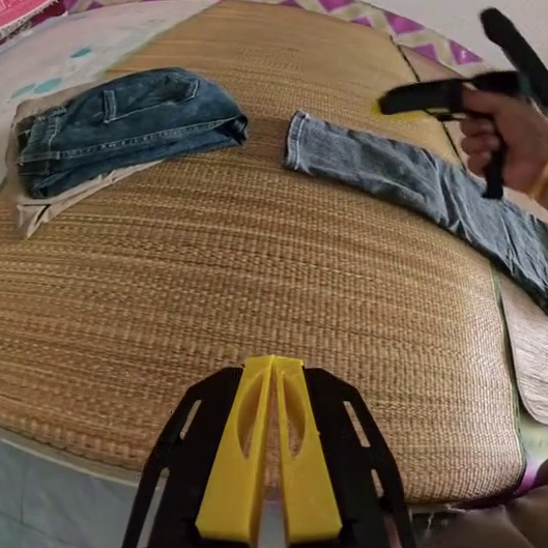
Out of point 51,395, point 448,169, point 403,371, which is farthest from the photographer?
point 448,169

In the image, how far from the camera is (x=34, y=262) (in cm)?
43.9

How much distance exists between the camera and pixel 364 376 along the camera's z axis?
424mm

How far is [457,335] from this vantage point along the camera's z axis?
506 millimetres

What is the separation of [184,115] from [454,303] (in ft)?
2.211

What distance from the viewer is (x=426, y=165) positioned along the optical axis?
758mm

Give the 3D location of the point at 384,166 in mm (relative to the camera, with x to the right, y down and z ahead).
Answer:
(273, -283, 705)

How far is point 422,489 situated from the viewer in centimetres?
32.8

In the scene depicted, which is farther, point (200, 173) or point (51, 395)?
point (200, 173)

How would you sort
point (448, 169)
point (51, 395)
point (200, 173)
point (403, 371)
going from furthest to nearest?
point (448, 169) → point (200, 173) → point (403, 371) → point (51, 395)

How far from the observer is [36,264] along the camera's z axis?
43.7 cm

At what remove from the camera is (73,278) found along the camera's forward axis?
435 mm

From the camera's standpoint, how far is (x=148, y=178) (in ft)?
1.882

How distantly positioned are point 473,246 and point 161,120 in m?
0.768

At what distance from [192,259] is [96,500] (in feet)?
4.217

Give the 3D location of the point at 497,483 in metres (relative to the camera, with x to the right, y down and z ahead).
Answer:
(0.434, 0.357, 0.351)

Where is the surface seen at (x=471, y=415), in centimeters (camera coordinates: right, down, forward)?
(37.3, 23.8, 42.0)

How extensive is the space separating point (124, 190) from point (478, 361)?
0.791 m

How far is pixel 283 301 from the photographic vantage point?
1.536ft

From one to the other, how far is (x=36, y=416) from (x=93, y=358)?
126mm

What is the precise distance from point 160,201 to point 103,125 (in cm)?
21.6

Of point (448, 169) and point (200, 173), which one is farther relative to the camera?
point (448, 169)
